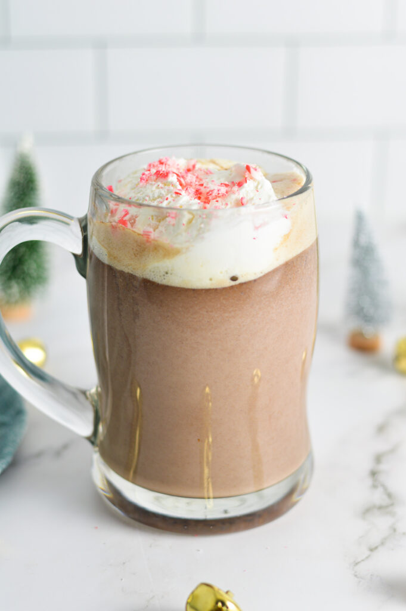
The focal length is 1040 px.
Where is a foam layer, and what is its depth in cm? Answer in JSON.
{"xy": [205, 233], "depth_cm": 34.2}
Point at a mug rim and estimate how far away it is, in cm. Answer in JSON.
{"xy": [194, 210], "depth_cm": 34.1}
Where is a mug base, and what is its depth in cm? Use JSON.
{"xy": [202, 508], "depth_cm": 37.8}
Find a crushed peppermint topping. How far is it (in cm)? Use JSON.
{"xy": [197, 184], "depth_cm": 37.0}
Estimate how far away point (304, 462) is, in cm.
40.4
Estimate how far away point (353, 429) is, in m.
0.450
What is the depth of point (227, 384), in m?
0.363
